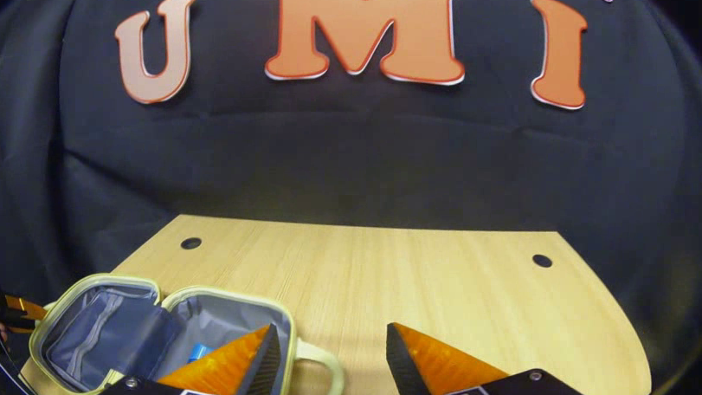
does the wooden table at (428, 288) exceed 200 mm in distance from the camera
Yes
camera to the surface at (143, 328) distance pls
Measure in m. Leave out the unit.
0.26
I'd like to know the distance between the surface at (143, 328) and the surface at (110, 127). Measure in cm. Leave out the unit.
63
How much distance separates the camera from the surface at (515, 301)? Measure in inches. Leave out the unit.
17
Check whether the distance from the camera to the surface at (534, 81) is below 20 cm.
No
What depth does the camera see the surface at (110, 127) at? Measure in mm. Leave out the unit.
521
